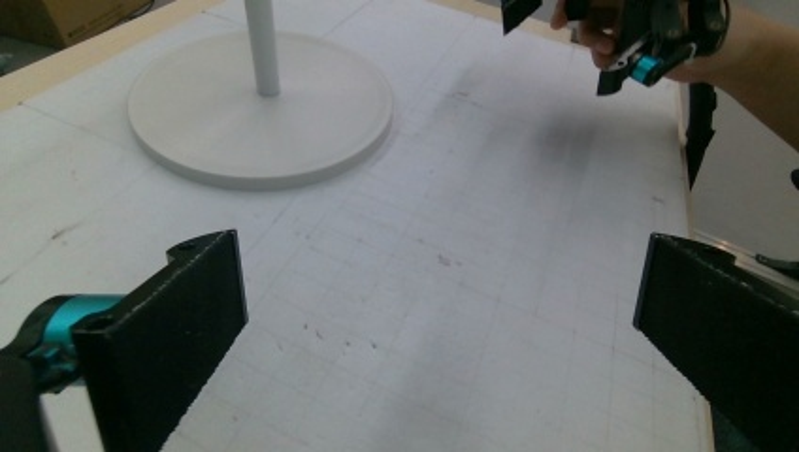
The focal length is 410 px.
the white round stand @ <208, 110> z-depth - 12.4 in
